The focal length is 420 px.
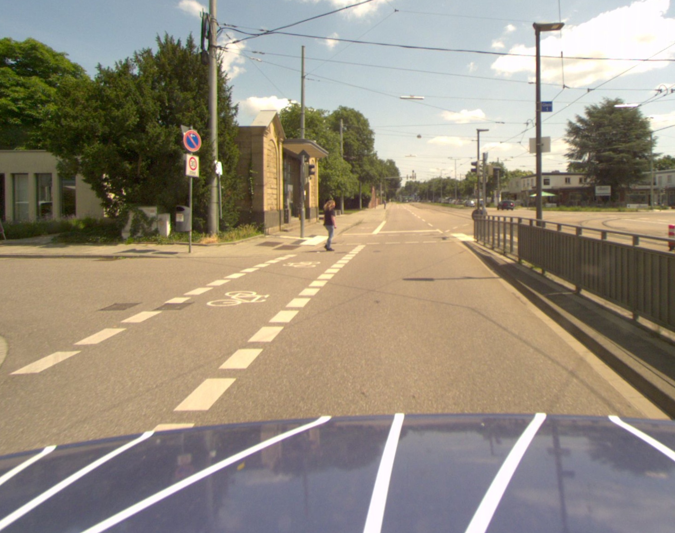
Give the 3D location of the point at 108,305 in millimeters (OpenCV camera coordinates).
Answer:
(-3418, 525, 7206)

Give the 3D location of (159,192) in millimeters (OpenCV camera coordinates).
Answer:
(-5659, -2512, 14531)

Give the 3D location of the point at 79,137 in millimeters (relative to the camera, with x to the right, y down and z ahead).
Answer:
(-7737, -4037, 13701)

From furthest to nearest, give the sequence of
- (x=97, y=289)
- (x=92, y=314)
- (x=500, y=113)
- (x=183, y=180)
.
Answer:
1. (x=500, y=113)
2. (x=183, y=180)
3. (x=97, y=289)
4. (x=92, y=314)

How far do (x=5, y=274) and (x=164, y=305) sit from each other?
220 inches

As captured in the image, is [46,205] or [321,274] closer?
[321,274]

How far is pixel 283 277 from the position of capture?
9053 mm

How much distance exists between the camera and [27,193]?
20.3 m

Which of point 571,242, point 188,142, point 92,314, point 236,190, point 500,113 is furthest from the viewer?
point 500,113

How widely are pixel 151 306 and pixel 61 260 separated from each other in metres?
6.94

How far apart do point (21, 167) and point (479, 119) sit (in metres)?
19.8

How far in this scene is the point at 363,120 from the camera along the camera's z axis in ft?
177

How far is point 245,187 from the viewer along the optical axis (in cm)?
1748

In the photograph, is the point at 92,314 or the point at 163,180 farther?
the point at 163,180

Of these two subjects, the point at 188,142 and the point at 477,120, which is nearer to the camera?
the point at 188,142

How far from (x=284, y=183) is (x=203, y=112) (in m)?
7.06

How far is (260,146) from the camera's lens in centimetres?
1708

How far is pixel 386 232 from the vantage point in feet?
71.2

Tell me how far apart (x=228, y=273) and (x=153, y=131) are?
22.5 ft

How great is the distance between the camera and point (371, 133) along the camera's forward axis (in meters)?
54.9

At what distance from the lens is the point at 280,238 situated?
17.9 meters

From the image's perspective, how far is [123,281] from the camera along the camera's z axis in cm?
900

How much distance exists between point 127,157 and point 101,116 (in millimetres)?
1742
